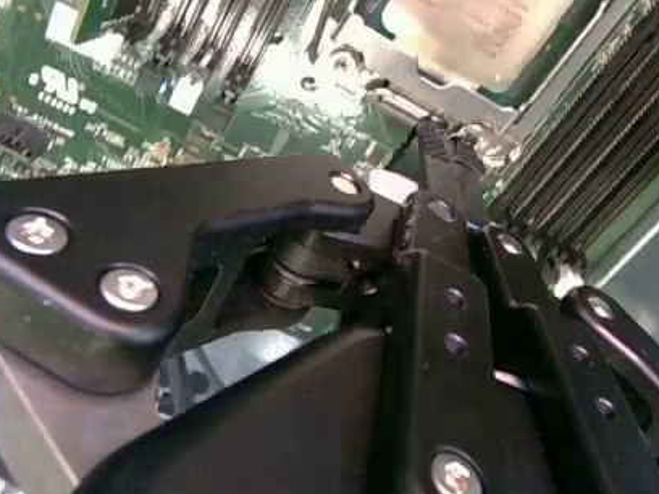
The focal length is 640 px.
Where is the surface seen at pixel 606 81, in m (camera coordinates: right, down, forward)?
(0.082, -0.049, 0.180)

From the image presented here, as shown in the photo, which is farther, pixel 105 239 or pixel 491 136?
pixel 491 136

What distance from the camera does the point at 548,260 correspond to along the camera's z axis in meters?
0.20

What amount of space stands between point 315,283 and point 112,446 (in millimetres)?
50

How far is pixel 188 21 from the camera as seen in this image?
0.18m

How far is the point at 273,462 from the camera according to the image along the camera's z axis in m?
0.07

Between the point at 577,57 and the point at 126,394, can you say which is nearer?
the point at 126,394

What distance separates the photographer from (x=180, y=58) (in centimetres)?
18.1

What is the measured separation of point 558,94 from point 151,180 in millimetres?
137

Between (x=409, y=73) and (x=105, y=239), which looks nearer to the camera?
(x=105, y=239)

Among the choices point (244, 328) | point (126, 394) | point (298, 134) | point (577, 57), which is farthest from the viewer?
point (298, 134)

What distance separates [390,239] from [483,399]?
0.05 m

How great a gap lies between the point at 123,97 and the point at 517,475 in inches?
6.58

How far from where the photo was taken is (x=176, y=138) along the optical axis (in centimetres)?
20.6

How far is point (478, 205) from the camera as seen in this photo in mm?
137

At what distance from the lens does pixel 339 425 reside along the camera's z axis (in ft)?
0.24

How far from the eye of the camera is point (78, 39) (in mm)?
155

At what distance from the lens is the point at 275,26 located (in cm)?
18.0

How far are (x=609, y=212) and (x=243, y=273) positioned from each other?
0.14 metres

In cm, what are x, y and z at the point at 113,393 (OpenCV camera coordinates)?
(-2.3, 1.5, 7.2)

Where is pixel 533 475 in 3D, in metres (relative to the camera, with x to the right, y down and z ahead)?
(0.025, 0.028, 0.077)

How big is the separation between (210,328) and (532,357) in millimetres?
48

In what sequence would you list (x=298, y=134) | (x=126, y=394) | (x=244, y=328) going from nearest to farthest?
(x=126, y=394) → (x=244, y=328) → (x=298, y=134)
